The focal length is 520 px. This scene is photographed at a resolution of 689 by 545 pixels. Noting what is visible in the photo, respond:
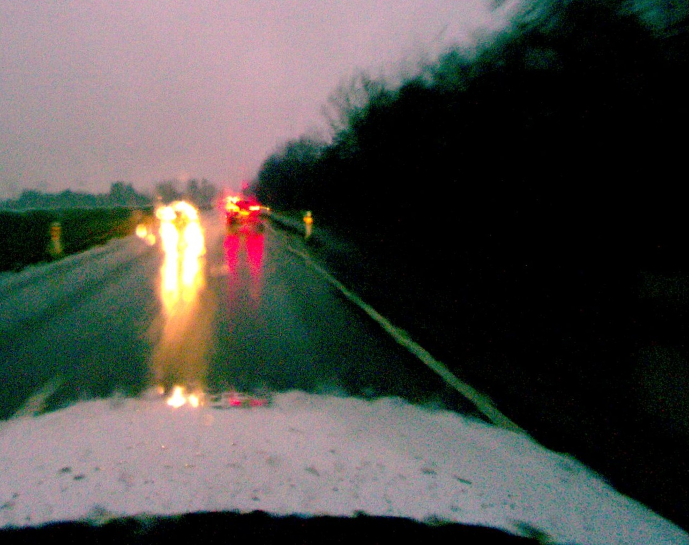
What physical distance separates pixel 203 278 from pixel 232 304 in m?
2.58

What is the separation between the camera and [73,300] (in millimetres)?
7699

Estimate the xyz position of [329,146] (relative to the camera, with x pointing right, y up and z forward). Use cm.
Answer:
(-99, 790, 3319)

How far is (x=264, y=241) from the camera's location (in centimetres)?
2450

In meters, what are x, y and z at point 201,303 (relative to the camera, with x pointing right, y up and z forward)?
(-2.13, -0.48, 7.68)

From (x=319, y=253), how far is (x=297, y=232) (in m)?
1.16

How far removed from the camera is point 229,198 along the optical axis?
2390 centimetres

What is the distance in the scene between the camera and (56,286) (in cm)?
1523

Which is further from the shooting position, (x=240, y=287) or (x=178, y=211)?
(x=178, y=211)

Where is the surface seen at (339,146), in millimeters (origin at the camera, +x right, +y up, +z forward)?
(-339, 7953, 33430)

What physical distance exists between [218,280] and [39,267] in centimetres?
577

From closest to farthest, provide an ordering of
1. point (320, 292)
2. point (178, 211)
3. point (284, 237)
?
point (320, 292), point (284, 237), point (178, 211)

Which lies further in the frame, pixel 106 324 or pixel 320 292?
pixel 320 292

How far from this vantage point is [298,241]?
783 inches

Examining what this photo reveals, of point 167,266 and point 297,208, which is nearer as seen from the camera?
point 167,266

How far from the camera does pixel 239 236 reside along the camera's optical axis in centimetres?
2426

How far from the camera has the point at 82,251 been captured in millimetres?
15678

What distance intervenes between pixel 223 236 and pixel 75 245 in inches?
286

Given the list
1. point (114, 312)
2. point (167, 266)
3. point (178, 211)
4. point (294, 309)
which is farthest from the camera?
point (178, 211)

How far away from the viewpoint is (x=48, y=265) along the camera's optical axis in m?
12.3

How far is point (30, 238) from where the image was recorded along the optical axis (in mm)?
32776

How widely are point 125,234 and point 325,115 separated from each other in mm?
21174

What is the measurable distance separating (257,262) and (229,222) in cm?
225
